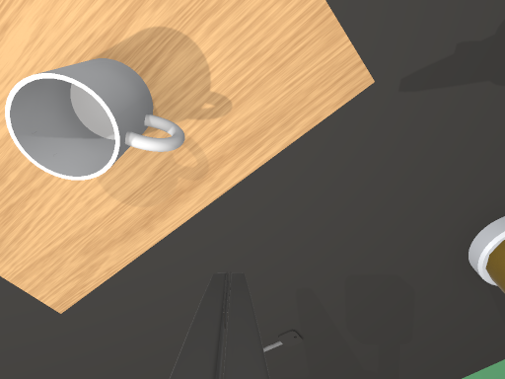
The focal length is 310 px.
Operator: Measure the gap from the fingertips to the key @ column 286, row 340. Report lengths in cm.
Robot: Looks like 34.0 centimeters.
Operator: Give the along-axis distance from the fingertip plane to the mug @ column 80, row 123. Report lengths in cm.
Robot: Roughly 17.5 centimeters.
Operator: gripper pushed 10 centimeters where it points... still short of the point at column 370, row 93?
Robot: yes
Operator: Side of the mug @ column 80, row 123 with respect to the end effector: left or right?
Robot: From what I can see, left.
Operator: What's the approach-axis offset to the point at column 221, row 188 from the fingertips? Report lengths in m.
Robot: Approximately 0.180 meters.
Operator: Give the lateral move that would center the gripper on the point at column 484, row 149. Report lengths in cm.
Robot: I'd say 23.1 centimeters right.
